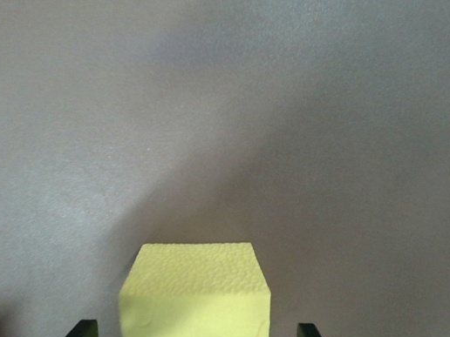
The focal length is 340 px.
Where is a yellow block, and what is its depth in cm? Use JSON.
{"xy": [195, 299], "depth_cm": 13.5}
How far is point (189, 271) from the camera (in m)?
0.156
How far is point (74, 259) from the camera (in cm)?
18.9
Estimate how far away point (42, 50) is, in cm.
16.2
